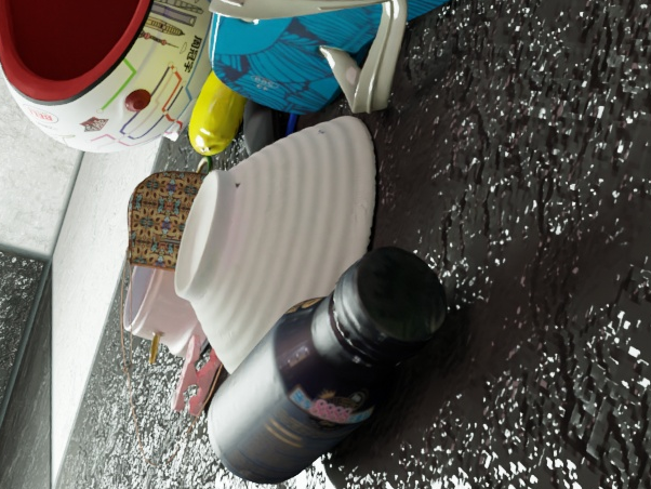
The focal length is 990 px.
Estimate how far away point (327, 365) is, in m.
0.399
